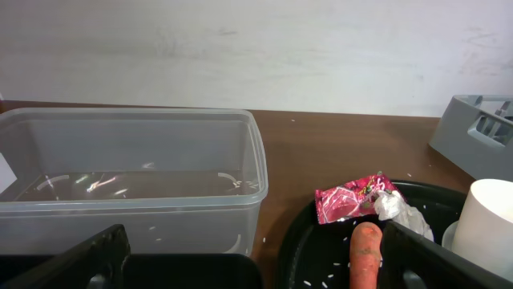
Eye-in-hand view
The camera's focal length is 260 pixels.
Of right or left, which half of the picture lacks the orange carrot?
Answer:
left
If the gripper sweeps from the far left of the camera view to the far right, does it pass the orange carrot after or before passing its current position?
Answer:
after
